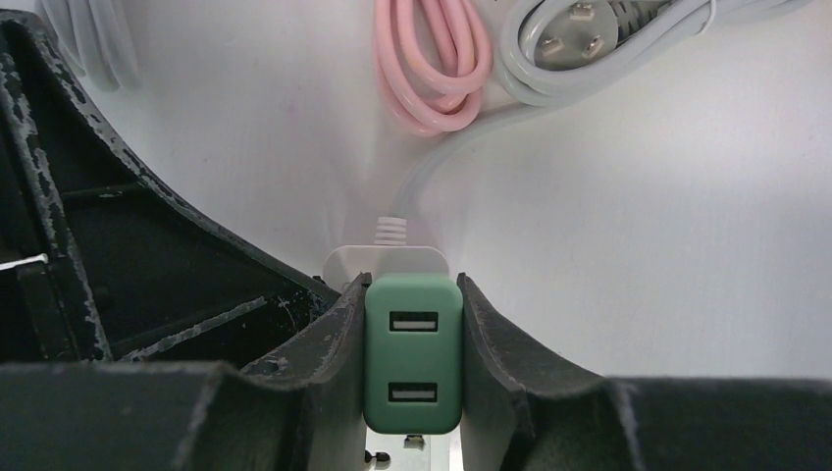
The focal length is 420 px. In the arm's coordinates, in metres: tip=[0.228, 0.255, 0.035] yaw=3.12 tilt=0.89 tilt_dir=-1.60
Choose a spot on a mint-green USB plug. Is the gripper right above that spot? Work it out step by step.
Mint-green USB plug: pixel (411, 301)
Spot straight below the gripper: (415, 283)
Error right in the image ≈ -0.001 m
Error up in the image ≈ -0.001 m
Image right, in the arm's axes = (cos(yaw), sin(yaw)) = (cos(3.12), sin(3.12)) = (-1.000, 0.022)
Image up, in the arm's axes = (-sin(yaw), cos(yaw)) = (-0.022, -1.000)
Move = error right * image right + error up * image up = -0.001 * (-1.000, 0.022) + (-0.001) * (-0.022, -1.000) = (0.001, 0.001) m
Goal = tip + move = (0.228, 0.255) + (0.001, 0.001) = (0.229, 0.256) m
Length of the move = sqrt(0.001^2 + 0.001^2) = 0.001 m
Lined up (within 0.02 m)? 0.001 < 0.02, so yes
